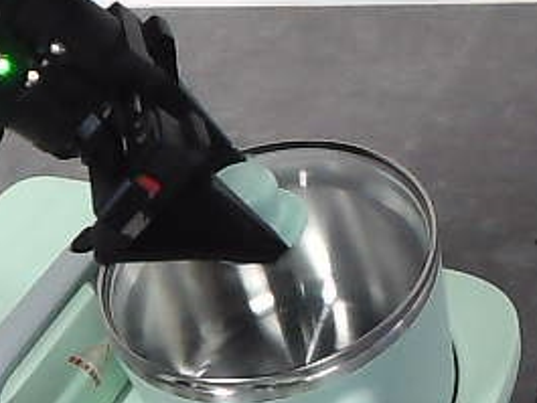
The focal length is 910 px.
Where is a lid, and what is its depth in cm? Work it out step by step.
Location: (211, 351)
Endpoints: (154, 383), (409, 173)
Size in the image = sqrt((409 - 154)^2 + (383 - 173)^2) = 330 px
Physical size: about 14.9 cm
Distance = focal length * physical size / size in the image = 910 * 14.9 / 330 = 41.1 cm
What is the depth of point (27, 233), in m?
0.575
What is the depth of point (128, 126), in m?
0.353
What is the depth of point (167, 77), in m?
0.362
